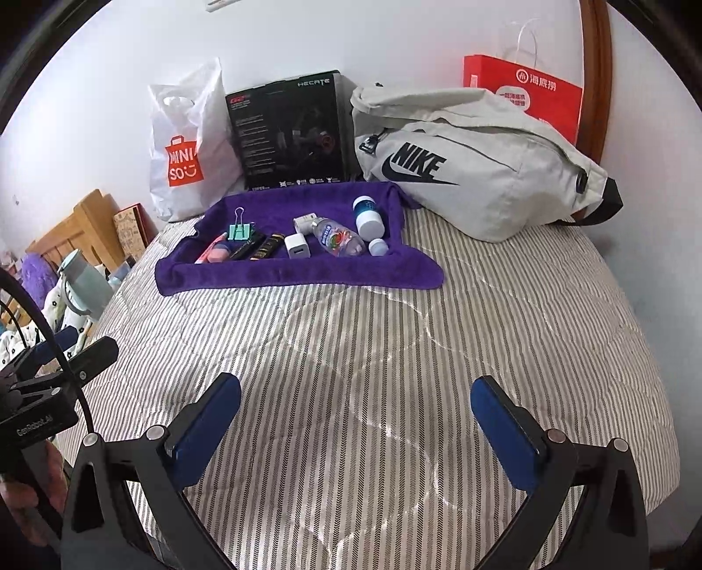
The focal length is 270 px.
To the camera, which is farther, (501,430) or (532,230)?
(532,230)

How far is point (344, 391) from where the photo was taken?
0.233 meters

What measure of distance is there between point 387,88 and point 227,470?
0.578 metres

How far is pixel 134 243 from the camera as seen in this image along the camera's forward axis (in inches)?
26.86

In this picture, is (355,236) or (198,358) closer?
(198,358)

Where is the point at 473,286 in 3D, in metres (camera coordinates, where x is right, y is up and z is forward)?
(0.141, 0.014, 0.305)

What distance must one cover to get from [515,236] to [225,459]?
475mm

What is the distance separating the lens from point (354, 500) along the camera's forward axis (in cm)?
16.7

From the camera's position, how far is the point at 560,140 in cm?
22.1

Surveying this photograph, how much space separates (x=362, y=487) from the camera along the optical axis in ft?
0.570

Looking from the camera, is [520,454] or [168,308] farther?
[168,308]

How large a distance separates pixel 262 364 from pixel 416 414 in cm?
15.8

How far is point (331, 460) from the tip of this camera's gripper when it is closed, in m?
0.116

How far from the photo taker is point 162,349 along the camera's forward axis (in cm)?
28.0

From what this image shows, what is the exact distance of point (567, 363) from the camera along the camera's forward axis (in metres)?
0.218

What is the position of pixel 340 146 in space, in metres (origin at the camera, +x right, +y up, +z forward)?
(-0.030, 0.280, 0.441)

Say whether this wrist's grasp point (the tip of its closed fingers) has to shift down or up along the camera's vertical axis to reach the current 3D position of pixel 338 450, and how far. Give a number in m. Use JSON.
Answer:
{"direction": "down", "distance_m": 0.088}

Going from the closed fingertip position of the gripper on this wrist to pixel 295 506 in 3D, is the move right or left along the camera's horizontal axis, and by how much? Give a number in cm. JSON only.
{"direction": "left", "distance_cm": 4.9}

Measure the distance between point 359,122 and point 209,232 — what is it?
1.061 feet

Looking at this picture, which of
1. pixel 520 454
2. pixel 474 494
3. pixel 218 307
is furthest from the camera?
pixel 218 307

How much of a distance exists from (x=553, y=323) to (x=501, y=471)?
184 millimetres

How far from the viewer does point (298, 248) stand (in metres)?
0.338

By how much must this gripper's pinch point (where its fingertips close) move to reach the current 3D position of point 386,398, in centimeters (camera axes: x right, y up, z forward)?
(2.6, -5.1, 9.6)

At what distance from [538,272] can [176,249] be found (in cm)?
53.8

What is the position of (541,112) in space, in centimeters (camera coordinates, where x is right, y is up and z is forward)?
(33.7, 33.8, 31.3)

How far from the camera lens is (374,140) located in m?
0.411

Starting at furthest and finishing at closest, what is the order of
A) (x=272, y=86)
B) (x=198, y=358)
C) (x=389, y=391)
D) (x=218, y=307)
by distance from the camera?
(x=272, y=86) → (x=218, y=307) → (x=198, y=358) → (x=389, y=391)
